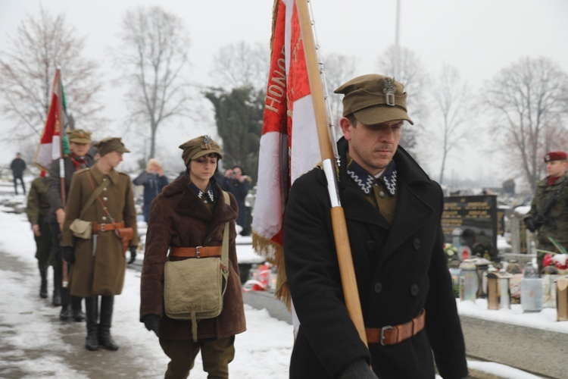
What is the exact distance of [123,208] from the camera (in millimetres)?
6723

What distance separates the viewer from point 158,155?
199 ft

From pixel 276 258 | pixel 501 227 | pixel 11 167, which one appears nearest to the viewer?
pixel 276 258

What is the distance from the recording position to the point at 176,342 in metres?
4.29

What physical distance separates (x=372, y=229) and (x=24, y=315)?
7001mm

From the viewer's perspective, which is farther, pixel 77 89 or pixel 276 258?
pixel 77 89

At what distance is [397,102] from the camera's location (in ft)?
7.89

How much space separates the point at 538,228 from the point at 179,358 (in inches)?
217

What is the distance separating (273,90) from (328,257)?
144 cm

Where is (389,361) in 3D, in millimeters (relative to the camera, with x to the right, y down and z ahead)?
(394, 642, 2354)

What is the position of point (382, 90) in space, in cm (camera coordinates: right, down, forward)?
(37, -37, 238)

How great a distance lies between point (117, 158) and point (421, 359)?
4.81 meters

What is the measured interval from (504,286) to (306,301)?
4.31m

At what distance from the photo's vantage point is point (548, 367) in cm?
502

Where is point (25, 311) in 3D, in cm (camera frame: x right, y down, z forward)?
(-343, 162, 838)

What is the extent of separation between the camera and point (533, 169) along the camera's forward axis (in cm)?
4534

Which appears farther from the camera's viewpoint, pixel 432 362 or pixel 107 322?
pixel 107 322

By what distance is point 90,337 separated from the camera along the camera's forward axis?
6578 millimetres

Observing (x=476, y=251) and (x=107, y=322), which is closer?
(x=107, y=322)

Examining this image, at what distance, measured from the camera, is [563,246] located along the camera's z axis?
25.9 ft

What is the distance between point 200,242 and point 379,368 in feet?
7.52

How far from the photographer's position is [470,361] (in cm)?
563

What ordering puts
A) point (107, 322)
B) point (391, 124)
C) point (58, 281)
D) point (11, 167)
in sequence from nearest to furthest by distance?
point (391, 124) → point (107, 322) → point (58, 281) → point (11, 167)
